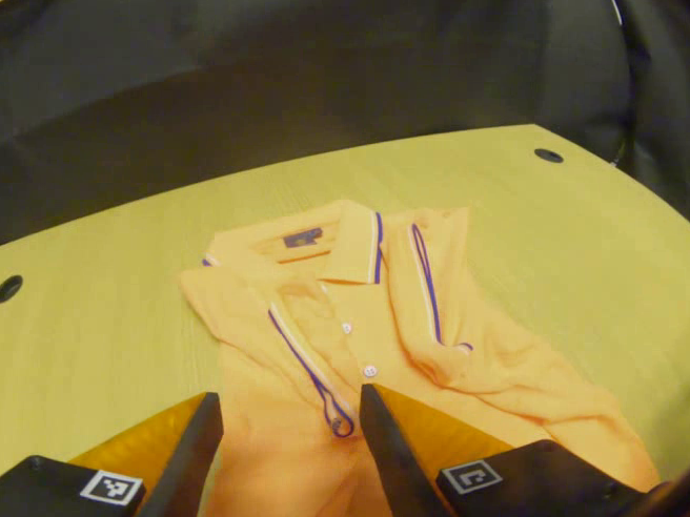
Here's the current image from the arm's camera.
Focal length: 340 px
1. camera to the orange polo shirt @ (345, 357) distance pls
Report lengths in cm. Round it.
22 cm
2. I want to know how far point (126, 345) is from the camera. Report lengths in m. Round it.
0.25 m
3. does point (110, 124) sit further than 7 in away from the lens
Yep
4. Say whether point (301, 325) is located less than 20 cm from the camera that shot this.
Nope
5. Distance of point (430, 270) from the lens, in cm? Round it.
28 cm
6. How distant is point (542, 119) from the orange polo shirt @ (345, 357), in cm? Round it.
78 cm
